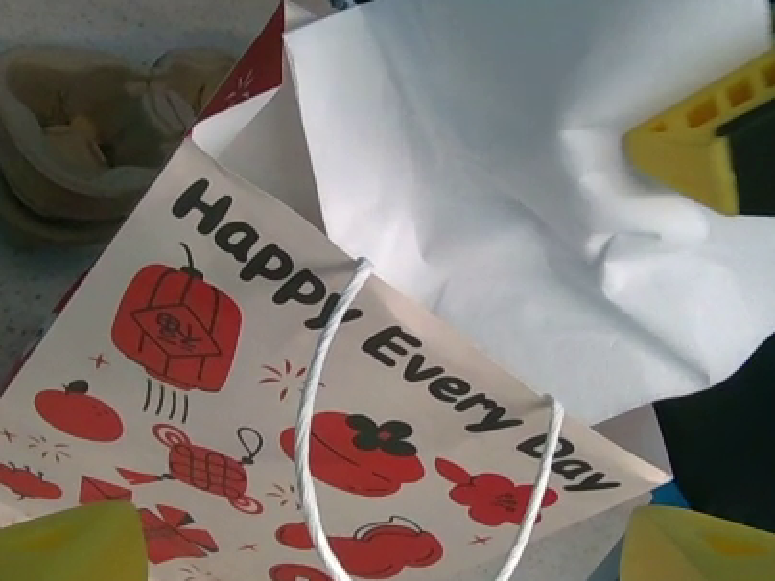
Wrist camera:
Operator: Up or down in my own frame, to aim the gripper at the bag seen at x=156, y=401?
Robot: down
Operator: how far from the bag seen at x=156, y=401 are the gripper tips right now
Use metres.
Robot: 0.22
